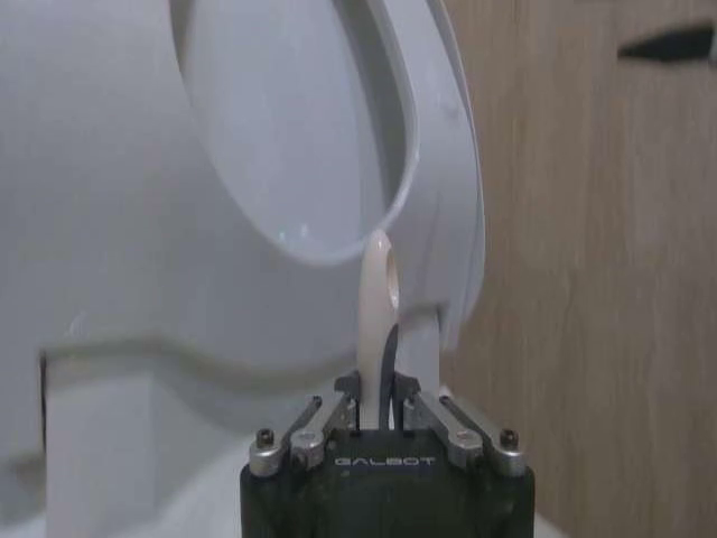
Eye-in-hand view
(1) Of the point at [24, 382] and the point at [356, 196], which one is farther from the camera? Use a full sentence.
Solution: Between the point at [356, 196] and the point at [24, 382], the greater distance from the camera belongs to the point at [356, 196].
(2) The point at [575, 475]: less than 12 inches from camera?
Solution: No.
(3) What distance separates the point at [217, 294] from the camera? A rough figure will do. Use a full sentence.
Solution: From the viewpoint of this photo, the point at [217, 294] is 8 inches away.
